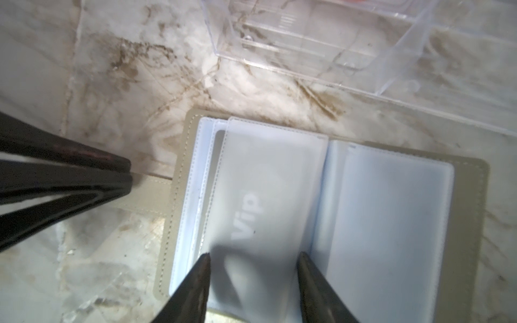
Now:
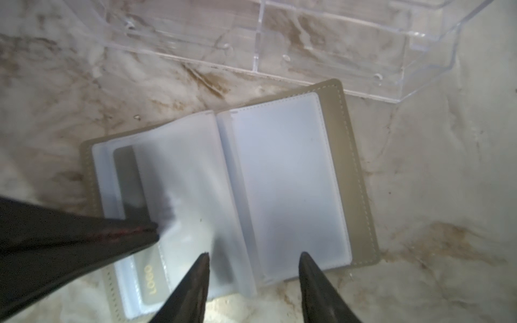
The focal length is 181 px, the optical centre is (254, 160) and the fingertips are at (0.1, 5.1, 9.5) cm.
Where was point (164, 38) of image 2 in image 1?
[279, 51]
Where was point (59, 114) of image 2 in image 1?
[168, 121]
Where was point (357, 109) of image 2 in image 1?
[496, 147]
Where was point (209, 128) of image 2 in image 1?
[315, 151]
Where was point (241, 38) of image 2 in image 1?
[363, 56]
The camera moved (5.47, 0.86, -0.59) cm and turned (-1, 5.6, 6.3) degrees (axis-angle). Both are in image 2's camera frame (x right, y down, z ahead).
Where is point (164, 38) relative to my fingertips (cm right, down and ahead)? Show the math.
Match in image 1: (279, 51)
Lens distortion: small
With the camera's turn undone = (279, 51) rotated by (1, -5.6, -6.3) degrees = (249, 46)
Disparity in x = 249 - 164 = 85 px
Pixels from centre = 249 - 254 = -5 px
Depth = (focal length * move right - pixels from centre * move ahead) / disparity = (181 * 5.47 - (-5) * (-0.59)) / 85 = (990.07 - 2.95) / 85 = 987.12 / 85 = 11.6 cm
Right of the camera ≈ -5.8 cm
Down from the camera ≈ -7.3 cm
Offset = (right, down, depth) - fingertips = (-5.8, -7.3, 11.6) - (0.1, 5.1, 9.5) = (-5.9, -12.4, 2.1) cm
Between the fingers? no
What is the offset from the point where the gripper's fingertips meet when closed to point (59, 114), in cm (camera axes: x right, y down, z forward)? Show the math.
Match in image 1: (168, 121)
Lens distortion: small
With the camera's turn undone = (168, 121) rotated by (1, -5.6, -6.3) degrees = (141, 127)
Disparity in x = 141 - 59 = 82 px
Pixels from centre = 141 - 254 = -113 px
Depth = (focal length * move right - pixels from centre * move ahead) / disparity = (181 * 5.47 - (-113) * (-0.59)) / 82 = (990.07 - 66.67) / 82 = 923.4 / 82 = 11.3 cm
Right of the camera ≈ -12.2 cm
Down from the camera ≈ -2.7 cm
Offset = (right, down, depth) - fingertips = (-12.2, -2.7, 11.3) - (0.1, 5.1, 9.5) = (-12.3, -7.8, 1.8) cm
Between the fingers? no
